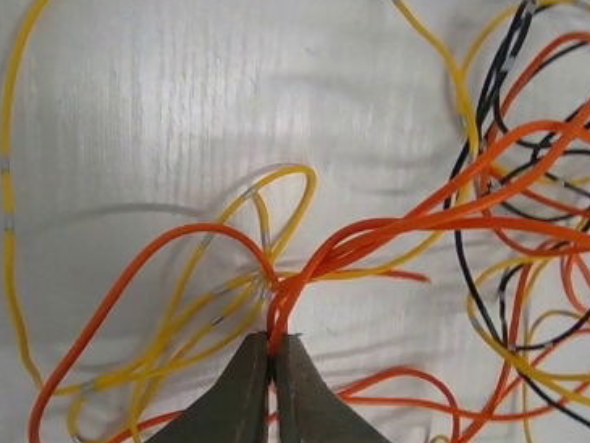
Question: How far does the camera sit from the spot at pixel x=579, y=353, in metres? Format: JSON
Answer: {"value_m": 0.195}

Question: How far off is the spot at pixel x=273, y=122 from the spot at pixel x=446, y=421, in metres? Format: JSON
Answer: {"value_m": 0.101}

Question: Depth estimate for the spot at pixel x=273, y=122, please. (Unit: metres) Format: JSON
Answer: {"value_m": 0.138}

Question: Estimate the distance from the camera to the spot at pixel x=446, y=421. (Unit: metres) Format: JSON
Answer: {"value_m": 0.180}

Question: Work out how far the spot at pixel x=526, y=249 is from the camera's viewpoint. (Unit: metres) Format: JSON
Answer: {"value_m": 0.176}

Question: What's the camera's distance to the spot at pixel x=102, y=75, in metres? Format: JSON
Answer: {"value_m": 0.122}

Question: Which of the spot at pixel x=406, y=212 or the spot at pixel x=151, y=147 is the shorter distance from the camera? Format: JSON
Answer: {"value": "spot at pixel x=151, y=147"}

